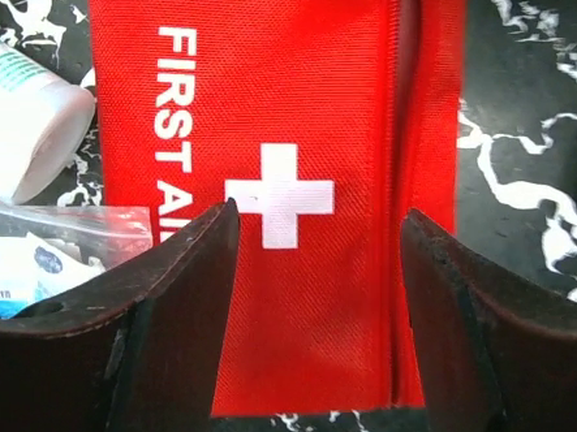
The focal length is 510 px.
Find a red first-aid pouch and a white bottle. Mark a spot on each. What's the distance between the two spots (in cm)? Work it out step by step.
Red first-aid pouch: at (278, 60), depth: about 17.1 cm
White bottle: at (0, 120), depth: about 15.3 cm
Offset in the image plane: about 8.5 cm
Depth offset = 17.1 - 15.3 = 1.8 cm
Straight-line distance = sqrt(offset in the image plane^2 + depth offset^2) = sqrt(8.5^2 + 1.8^2) = 8.7 cm
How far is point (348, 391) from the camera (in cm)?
18.9
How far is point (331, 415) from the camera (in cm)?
21.8
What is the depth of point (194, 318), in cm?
10.6
